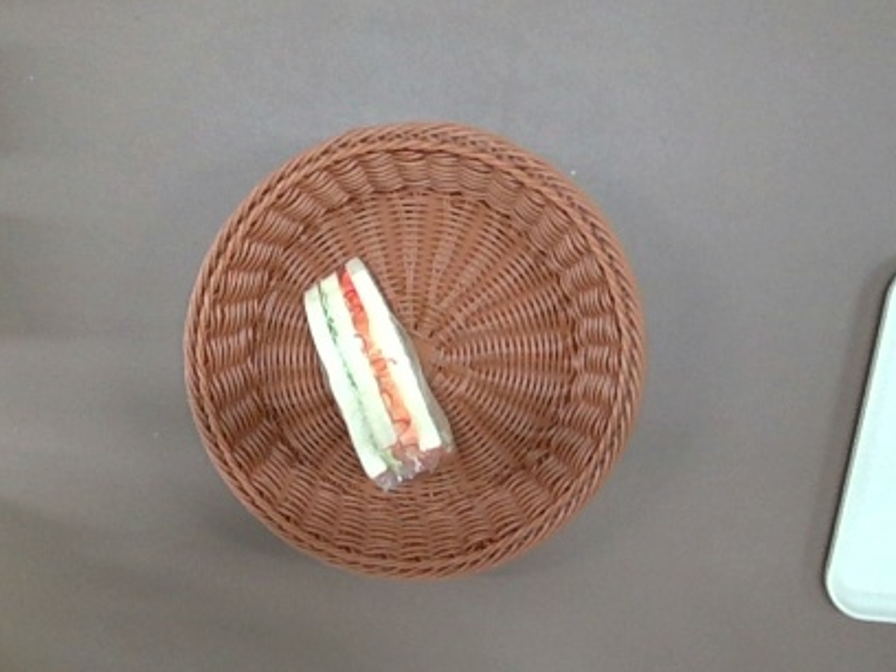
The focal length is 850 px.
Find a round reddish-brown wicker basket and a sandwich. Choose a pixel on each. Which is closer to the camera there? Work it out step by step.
Round reddish-brown wicker basket: pixel (530, 330), depth ≈ 58.3 cm
Sandwich: pixel (374, 372), depth ≈ 51.2 cm
Depths: 51.2 < 58.3
Answer: sandwich
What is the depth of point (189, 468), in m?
0.626
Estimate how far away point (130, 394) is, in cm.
61.6
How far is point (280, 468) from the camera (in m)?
0.598
